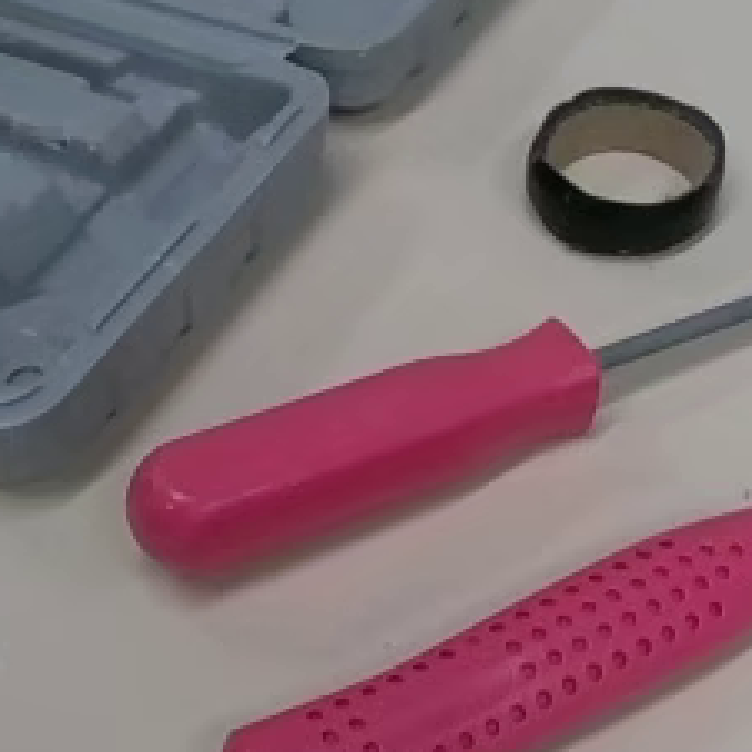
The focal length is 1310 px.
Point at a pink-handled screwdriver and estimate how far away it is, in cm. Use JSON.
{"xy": [237, 494], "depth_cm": 21.5}
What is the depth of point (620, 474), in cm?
23.4
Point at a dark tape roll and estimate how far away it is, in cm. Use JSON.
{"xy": [657, 128], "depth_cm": 28.7}
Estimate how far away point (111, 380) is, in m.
0.241
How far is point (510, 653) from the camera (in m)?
0.196
